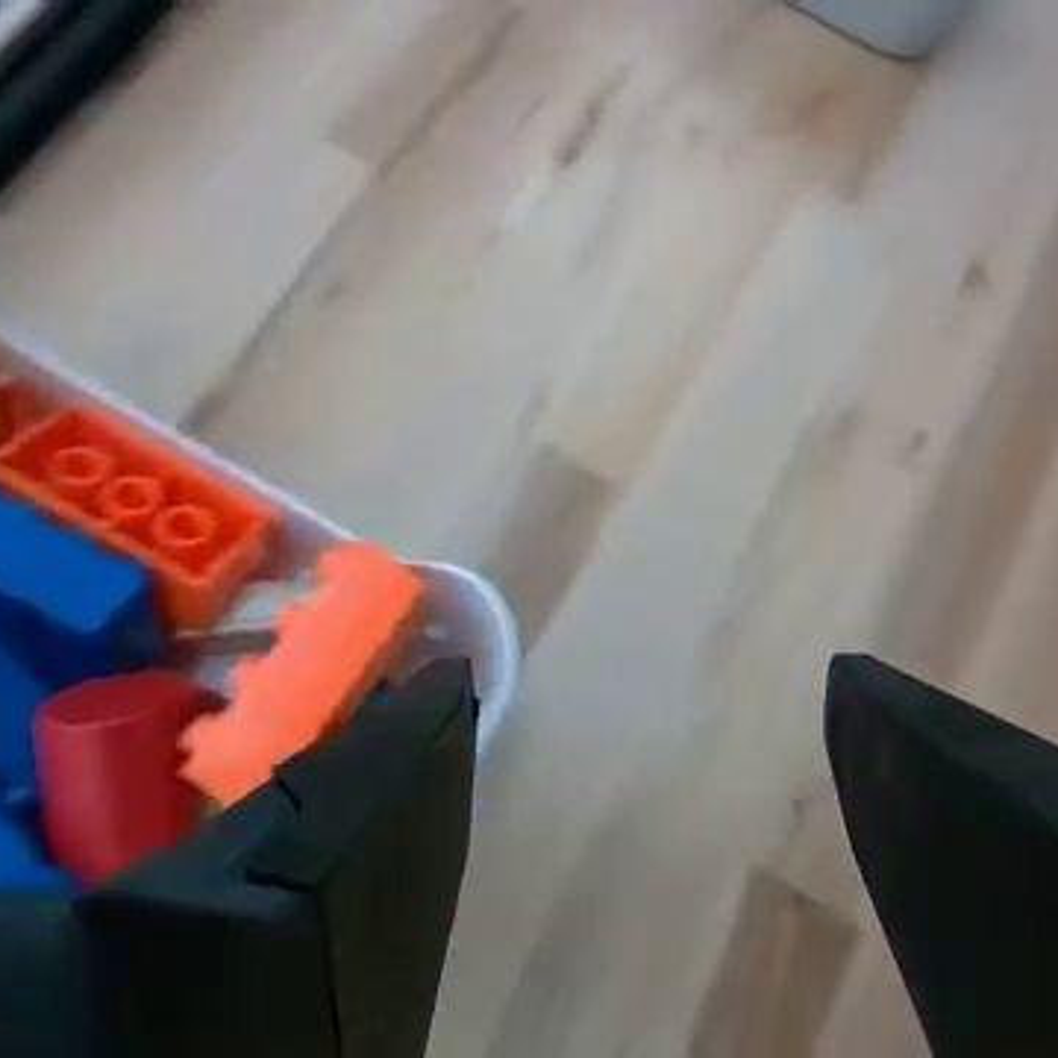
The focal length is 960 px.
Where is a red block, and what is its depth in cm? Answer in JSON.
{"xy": [124, 806], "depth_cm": 20.1}
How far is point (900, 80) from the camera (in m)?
0.38
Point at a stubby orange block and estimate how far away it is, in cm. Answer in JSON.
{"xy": [301, 686], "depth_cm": 21.7}
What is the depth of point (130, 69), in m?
0.33
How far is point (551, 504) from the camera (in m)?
0.31
